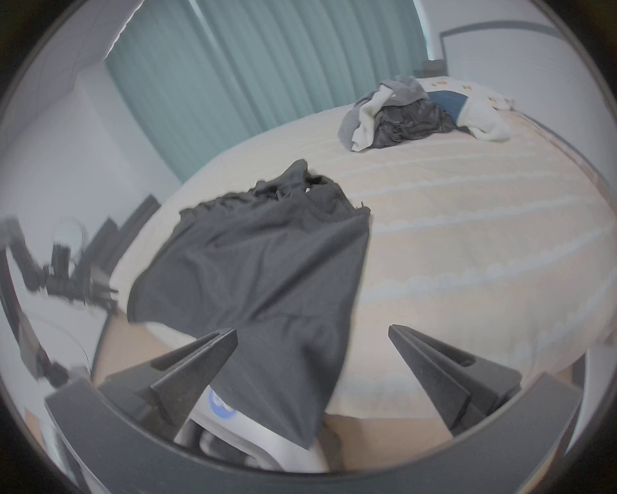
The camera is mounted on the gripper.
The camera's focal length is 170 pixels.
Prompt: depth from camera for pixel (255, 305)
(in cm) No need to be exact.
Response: Looks like 17 cm.

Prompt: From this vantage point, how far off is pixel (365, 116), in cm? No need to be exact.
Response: 29 cm from the camera.

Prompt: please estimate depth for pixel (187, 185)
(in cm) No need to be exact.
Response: Depth: 95 cm.

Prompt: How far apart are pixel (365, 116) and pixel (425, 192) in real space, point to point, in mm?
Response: Estimated: 224 mm.

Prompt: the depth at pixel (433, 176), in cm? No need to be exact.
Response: 21 cm.

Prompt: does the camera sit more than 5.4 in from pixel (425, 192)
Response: yes

